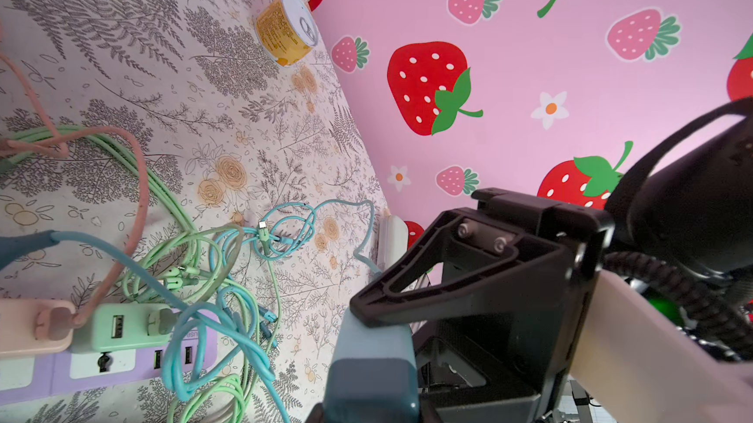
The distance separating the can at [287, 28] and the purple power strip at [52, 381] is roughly 46 centimeters.
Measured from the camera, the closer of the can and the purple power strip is the purple power strip.
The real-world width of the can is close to 9 centimeters.
